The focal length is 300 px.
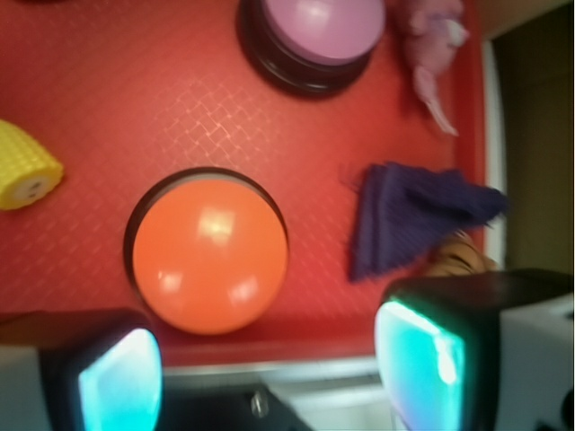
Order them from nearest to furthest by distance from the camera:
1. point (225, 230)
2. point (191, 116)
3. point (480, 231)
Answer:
point (225, 230), point (191, 116), point (480, 231)

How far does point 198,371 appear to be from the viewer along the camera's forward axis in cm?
15.5

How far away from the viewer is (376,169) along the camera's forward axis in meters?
0.18

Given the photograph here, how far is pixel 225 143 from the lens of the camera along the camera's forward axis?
6.73 inches

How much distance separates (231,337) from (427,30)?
22.4 cm

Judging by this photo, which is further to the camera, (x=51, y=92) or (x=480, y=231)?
(x=480, y=231)

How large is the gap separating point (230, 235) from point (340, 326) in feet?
0.33

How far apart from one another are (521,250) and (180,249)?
26.7 centimetres

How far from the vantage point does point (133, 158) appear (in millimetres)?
158

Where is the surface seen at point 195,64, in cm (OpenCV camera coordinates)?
(-4.5, -9.0, 16.7)

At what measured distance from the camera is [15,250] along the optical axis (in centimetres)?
14.2

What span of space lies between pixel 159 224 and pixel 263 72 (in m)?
0.11

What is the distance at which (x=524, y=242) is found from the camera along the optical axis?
0.23 meters

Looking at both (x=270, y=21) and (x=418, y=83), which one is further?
(x=418, y=83)

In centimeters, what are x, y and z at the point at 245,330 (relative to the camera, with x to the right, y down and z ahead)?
(-1.6, 6.3, 16.8)

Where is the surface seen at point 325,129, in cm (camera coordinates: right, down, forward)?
(3.3, -5.7, 18.7)

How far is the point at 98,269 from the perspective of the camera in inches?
5.99

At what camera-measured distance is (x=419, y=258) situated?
19.7 centimetres

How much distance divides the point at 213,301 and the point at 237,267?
0.062ft

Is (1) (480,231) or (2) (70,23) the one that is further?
(1) (480,231)

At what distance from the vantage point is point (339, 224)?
0.19 metres

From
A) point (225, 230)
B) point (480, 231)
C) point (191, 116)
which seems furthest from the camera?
point (480, 231)

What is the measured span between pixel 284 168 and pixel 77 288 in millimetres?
131
